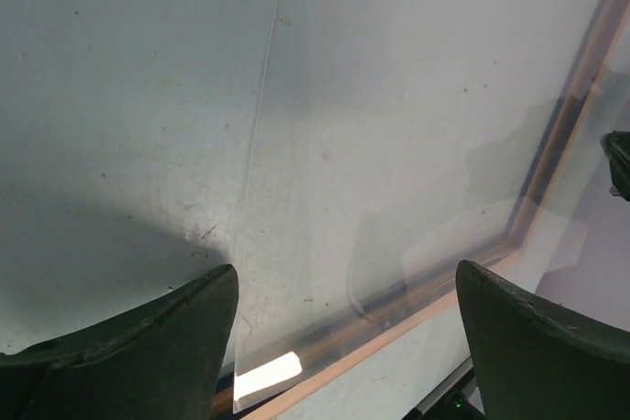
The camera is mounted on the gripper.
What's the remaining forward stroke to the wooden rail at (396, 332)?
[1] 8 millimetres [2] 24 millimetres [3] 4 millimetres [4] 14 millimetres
2
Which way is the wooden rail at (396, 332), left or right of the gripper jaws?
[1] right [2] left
1
